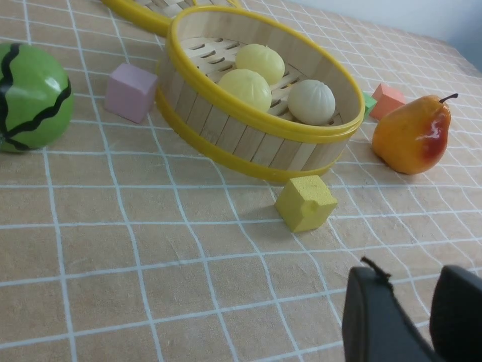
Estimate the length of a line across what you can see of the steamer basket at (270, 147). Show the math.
Actual size ~ 19.5 cm
Edges: (165, 53), (347, 140)
Size in pixels = sqrt((347 - 165)**2 + (140 - 53)**2) = 202 px
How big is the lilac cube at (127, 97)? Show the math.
Actual size ~ 4.7 cm
Edges: (120, 115), (139, 68)
Size in pixels = sqrt((139 - 120)**2 + (115 - 68)**2) = 51 px
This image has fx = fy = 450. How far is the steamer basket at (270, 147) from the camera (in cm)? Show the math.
Distance from the camera = focal length * actual size / size in pixels = 450 * 19.5 / 202 = 43.4 cm
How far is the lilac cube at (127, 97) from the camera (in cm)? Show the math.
Distance from the camera = focal length * actual size / size in pixels = 450 * 4.7 / 51 = 41.5 cm
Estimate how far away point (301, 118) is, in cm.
47.0
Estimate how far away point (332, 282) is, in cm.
37.3
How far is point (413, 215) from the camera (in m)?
0.491
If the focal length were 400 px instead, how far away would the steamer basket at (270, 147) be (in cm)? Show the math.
Distance from the camera = focal length * actual size / size in pixels = 400 * 19.5 / 202 = 38.6 cm
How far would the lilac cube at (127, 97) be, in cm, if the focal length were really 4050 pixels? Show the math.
Distance from the camera = focal length * actual size / size in pixels = 4050 * 4.7 / 51 = 373.2 cm
